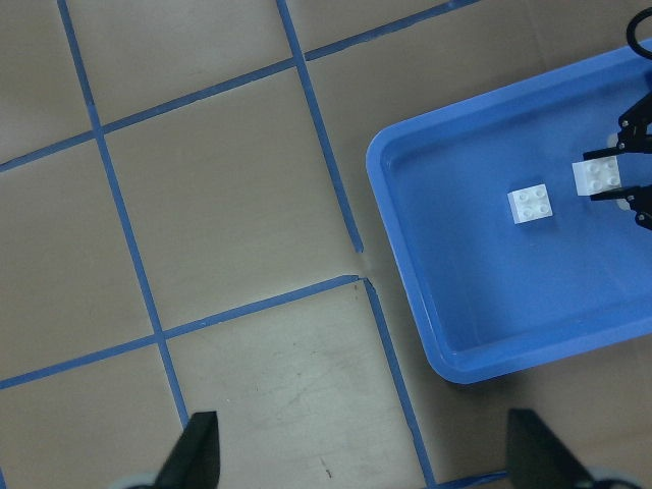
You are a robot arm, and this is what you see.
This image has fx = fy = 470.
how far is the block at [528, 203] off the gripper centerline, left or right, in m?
0.184 m to the right

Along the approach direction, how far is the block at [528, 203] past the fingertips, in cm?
31.3 cm

